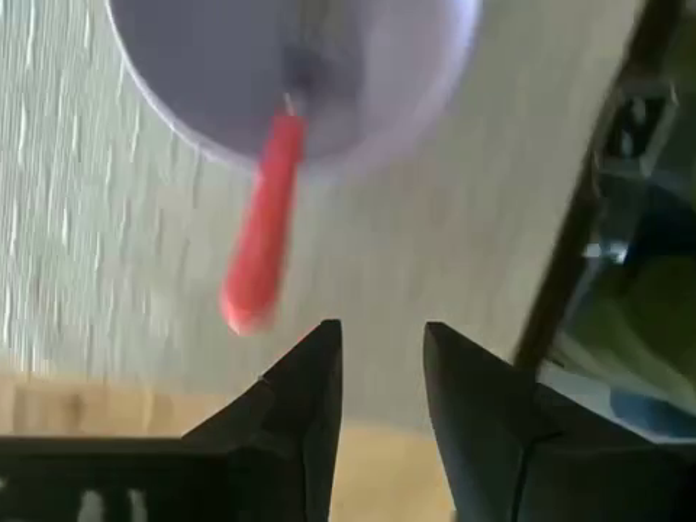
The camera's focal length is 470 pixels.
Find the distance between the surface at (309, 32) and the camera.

Around 25 cm.

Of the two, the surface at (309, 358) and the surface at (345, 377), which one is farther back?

The more distant is the surface at (345, 377).

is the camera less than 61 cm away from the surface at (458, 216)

Yes.

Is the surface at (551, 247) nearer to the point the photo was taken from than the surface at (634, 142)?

No.

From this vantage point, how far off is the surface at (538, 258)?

It's roughly 32 cm from the lens.

